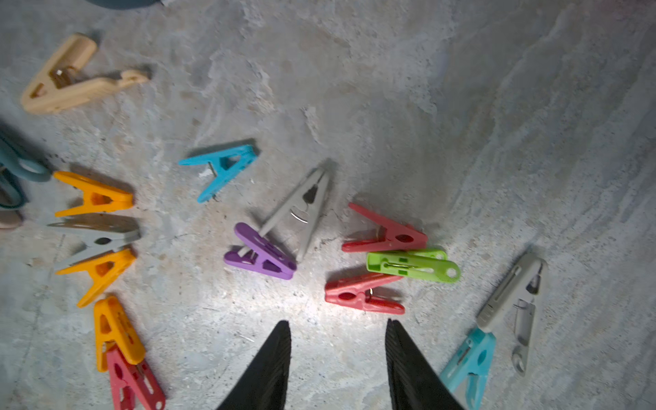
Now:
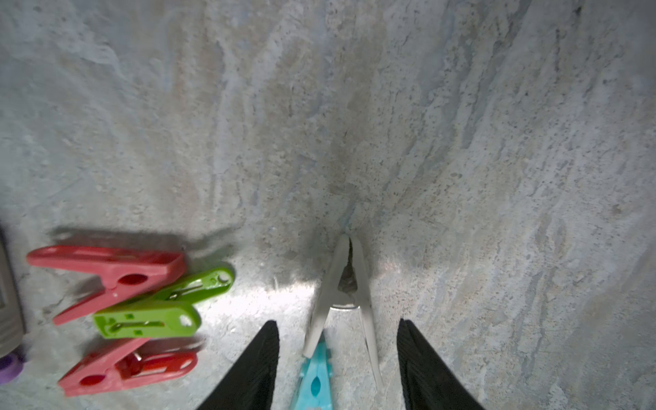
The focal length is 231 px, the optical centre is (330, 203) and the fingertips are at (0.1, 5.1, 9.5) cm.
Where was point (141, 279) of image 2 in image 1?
[408, 240]
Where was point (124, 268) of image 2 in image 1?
[403, 230]
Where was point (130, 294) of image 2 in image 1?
[395, 247]
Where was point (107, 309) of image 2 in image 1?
[379, 252]
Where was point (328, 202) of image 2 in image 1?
[522, 229]
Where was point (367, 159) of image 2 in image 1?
[556, 209]
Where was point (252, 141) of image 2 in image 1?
[490, 178]
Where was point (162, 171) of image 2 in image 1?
[431, 179]
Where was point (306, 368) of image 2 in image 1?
[479, 340]
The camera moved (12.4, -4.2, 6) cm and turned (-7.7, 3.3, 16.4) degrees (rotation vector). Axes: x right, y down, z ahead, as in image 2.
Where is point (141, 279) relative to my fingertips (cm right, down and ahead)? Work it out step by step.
In image 1: (408, 240)
Lens distortion: small
Corrected for the turn = (408, 240) rotated by (7.7, -3.3, -16.4) degrees = (396, 188)
Shift in x = 396 - 141 = 255 px
Pixels from centre = 396 - 330 = 66 px
Depth = (focal length * move right - pixels from centre * move ahead) / shift = (231 * 12.4 - 66 * 6) / 255 = (2864.4 - 396) / 255 = 2468.4 / 255 = 9.7 cm
Right of the camera ≈ -7.9 cm
Down from the camera ≈ 3.0 cm
Offset = (right, down, depth) - fingertips = (-7.9, 3.0, 9.7) - (0.1, 5.1, 9.5) = (-8.0, -2.1, 0.2) cm
Between the fingers? no
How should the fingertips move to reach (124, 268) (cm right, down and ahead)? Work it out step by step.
In image 1: (403, 230)
Lens distortion: small
Corrected for the turn = (403, 230) rotated by (7.7, -3.3, -16.4) degrees = (389, 180)
Shift in x = 389 - 124 = 265 px
Pixels from centre = 389 - 330 = 59 px
Depth = (focal length * move right - pixels from centre * move ahead) / shift = (231 * 12.4 - 59 * 6) / 265 = (2864.4 - 354) / 265 = 2510.4 / 265 = 9.5 cm
Right of the camera ≈ -8.5 cm
Down from the camera ≈ 2.5 cm
Offset = (right, down, depth) - fingertips = (-8.5, 2.5, 9.5) - (0.1, 5.1, 9.5) = (-8.6, -2.6, 0.0) cm
Between the fingers? no
